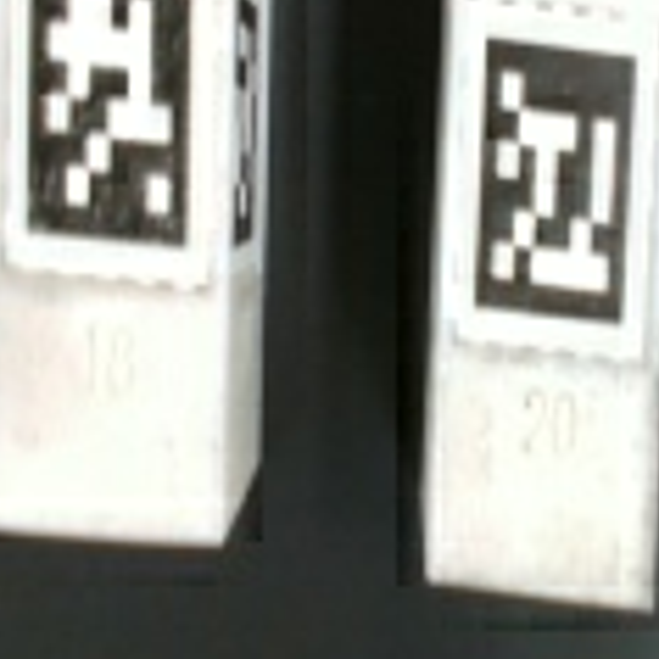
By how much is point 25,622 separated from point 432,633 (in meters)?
0.072

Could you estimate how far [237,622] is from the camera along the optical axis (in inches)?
6.36

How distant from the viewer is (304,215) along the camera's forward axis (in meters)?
0.153

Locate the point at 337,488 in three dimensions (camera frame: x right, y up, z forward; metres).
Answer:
(0.002, -0.016, 0.158)

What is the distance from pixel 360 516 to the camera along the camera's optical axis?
15.8 cm

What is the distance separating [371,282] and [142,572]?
1.96 inches

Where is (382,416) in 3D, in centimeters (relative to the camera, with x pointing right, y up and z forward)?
(0.9, -0.9, 15.6)

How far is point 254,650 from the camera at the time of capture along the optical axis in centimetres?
16.2

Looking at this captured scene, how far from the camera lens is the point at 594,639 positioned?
15.8 cm

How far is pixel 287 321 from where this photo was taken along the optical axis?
155 millimetres

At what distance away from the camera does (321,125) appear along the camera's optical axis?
0.152m

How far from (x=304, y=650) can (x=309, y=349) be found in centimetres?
3.1

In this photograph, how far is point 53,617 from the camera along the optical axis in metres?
0.164

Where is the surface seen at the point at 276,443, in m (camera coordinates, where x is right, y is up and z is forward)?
(-0.009, -0.011, 0.157)

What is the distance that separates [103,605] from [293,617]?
3.3 cm

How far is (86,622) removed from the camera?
0.536 ft

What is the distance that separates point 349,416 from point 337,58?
3.5cm
